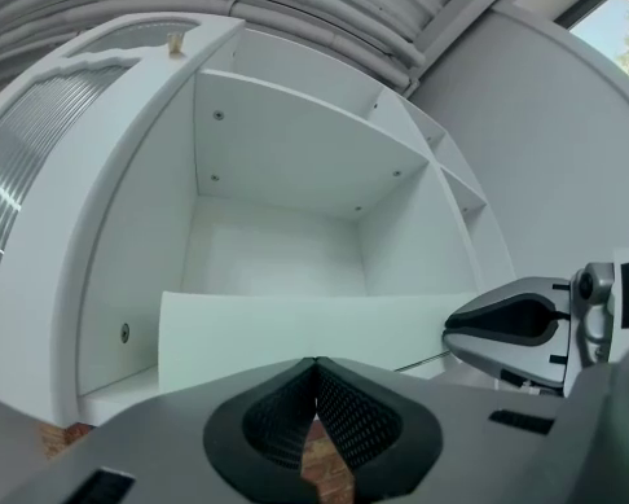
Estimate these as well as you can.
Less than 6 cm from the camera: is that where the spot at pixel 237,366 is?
No.
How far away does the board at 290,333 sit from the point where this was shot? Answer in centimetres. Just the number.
11.5
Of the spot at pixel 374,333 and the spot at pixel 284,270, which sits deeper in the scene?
spot at pixel 284,270
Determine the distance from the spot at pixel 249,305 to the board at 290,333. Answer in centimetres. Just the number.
3.1
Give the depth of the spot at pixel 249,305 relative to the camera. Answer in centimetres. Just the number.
11.5
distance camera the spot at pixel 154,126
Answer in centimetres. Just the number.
12.0
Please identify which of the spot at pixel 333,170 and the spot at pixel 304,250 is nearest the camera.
spot at pixel 333,170
